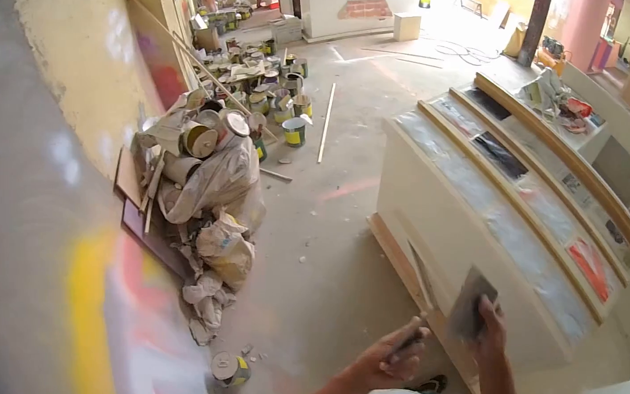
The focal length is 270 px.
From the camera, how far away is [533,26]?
2522mm

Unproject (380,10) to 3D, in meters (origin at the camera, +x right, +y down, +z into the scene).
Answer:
(0.946, -2.870, 3.414)

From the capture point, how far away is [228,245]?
4.644 ft

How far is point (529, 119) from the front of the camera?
895 millimetres

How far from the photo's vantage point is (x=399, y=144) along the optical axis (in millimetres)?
1076

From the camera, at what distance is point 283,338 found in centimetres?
140.0

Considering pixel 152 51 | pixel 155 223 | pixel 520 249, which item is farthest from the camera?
pixel 152 51

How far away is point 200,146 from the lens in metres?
1.230

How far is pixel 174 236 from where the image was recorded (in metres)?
1.250

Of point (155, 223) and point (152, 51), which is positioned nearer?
point (155, 223)

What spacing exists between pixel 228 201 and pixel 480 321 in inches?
50.25

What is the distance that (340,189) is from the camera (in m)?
1.985

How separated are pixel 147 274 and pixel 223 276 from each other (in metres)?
0.504

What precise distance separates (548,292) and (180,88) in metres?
2.608

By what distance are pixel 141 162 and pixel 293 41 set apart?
125.56 inches

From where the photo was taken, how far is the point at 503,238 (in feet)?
2.366

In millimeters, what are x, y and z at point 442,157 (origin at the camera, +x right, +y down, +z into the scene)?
(482, -144, 948)

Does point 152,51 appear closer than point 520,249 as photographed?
No

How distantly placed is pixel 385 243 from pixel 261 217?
821mm

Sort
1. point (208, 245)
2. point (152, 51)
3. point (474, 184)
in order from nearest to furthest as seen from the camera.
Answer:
1. point (474, 184)
2. point (208, 245)
3. point (152, 51)

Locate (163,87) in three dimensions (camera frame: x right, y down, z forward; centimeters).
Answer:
(-133.4, -89.3, 194.9)

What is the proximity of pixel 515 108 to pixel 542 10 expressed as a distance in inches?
138.48

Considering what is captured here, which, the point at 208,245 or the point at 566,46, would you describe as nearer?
the point at 208,245
